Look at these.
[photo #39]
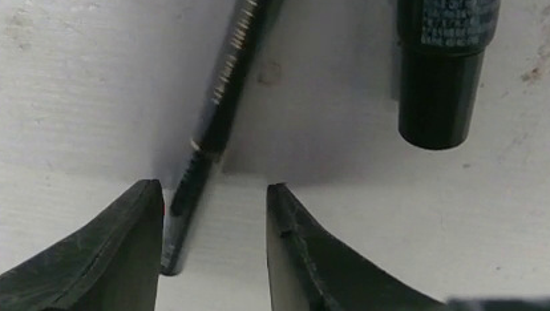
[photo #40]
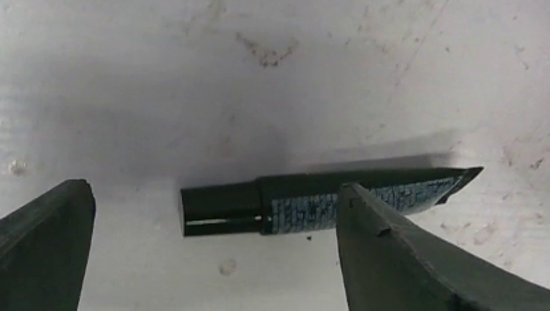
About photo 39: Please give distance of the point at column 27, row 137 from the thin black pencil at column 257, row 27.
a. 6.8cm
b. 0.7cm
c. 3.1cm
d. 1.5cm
a
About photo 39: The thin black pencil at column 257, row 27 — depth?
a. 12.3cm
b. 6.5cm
a
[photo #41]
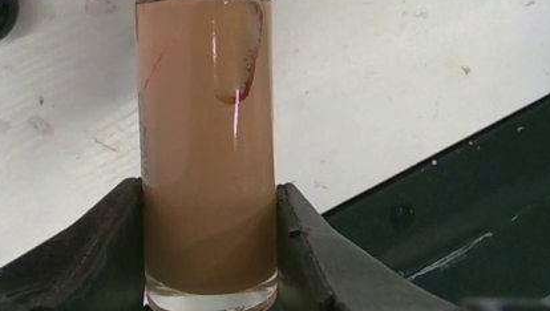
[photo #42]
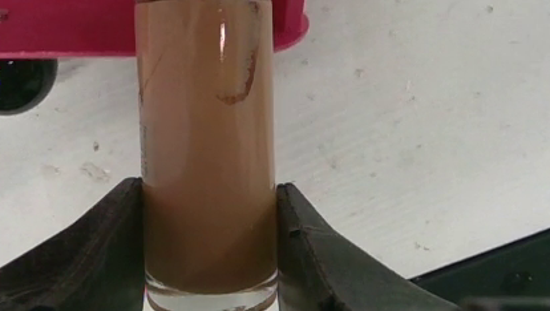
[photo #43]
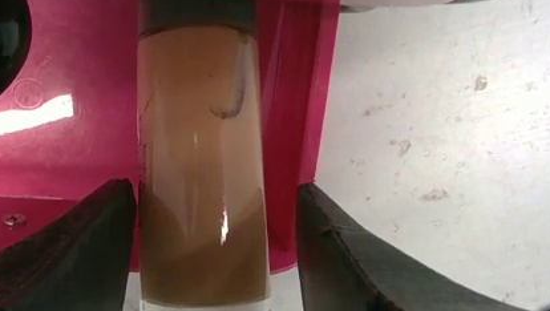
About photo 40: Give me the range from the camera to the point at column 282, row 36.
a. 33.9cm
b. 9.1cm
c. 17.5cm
c
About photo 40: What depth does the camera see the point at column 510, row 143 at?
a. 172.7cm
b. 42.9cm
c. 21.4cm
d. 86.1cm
c
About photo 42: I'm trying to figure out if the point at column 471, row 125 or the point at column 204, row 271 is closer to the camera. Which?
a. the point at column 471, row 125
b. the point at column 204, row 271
b
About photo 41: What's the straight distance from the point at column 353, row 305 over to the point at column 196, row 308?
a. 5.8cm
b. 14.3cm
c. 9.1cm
a
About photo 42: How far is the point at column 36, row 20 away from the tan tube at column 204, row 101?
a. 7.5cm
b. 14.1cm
a
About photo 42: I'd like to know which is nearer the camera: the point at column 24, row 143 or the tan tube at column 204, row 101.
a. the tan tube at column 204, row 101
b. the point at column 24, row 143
a
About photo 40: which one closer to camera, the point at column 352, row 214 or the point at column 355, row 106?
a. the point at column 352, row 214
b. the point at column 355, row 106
a
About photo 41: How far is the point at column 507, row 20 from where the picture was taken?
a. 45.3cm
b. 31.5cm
b
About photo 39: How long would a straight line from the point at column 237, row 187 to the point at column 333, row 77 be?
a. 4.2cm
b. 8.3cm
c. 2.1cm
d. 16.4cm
a
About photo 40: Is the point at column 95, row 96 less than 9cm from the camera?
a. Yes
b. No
b
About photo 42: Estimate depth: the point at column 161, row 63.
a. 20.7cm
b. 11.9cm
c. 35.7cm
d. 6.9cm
b
